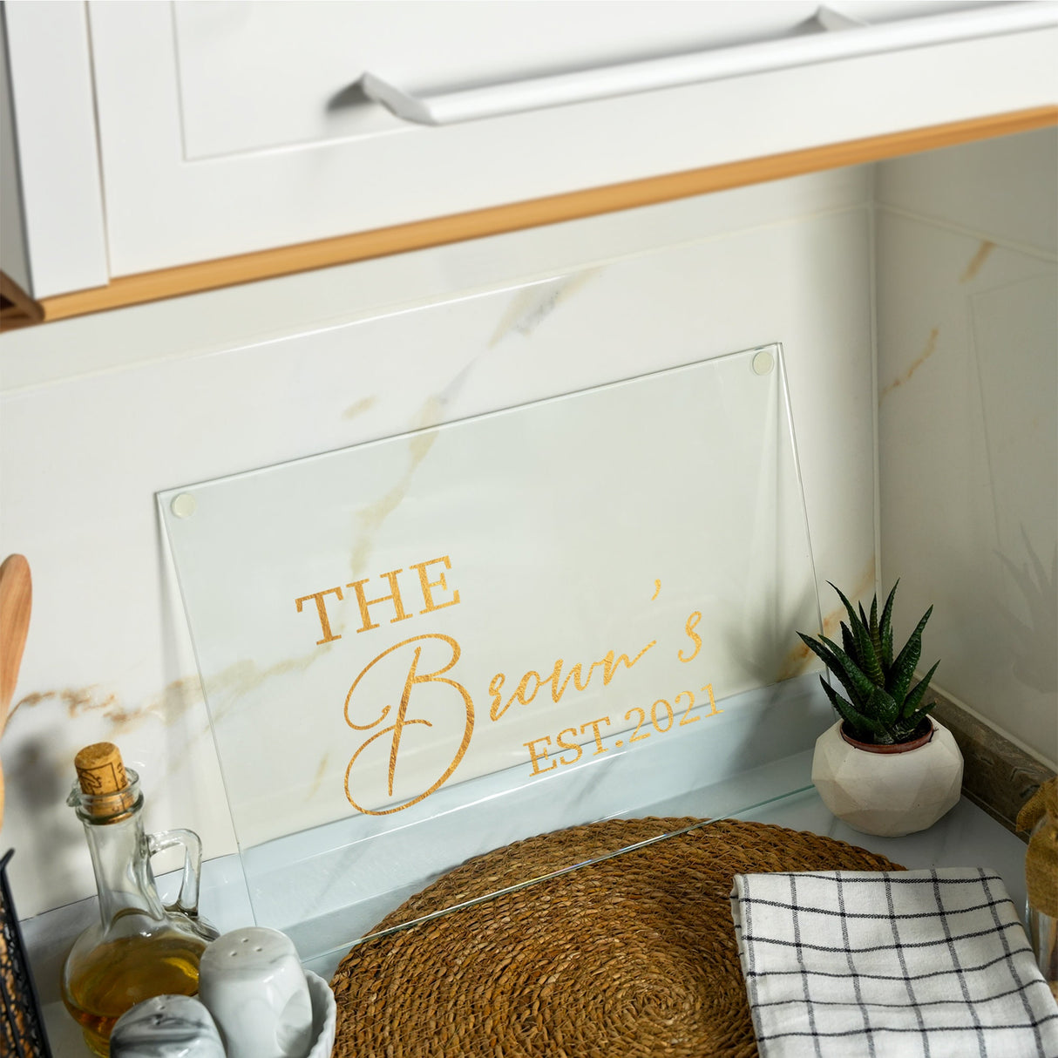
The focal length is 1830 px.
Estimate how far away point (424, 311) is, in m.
1.04
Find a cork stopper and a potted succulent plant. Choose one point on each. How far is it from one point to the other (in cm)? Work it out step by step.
Cork stopper: pixel (103, 783), depth ~ 96.0 cm
Potted succulent plant: pixel (883, 730), depth ~ 111.1 cm
Difference in the image plane ~ 43.9 cm
Depth difference = 111.1 - 96.0 = 15.1 cm
Distance = sqrt(difference in the image plane**2 + depth difference**2) = sqrt(43.9**2 + 15.1**2) = 46.4 cm
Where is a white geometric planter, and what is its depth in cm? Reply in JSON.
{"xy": [888, 782], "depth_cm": 109.5}
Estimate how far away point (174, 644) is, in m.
1.04
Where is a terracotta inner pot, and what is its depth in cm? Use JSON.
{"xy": [895, 746], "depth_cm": 110.6}
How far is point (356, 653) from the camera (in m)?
1.07
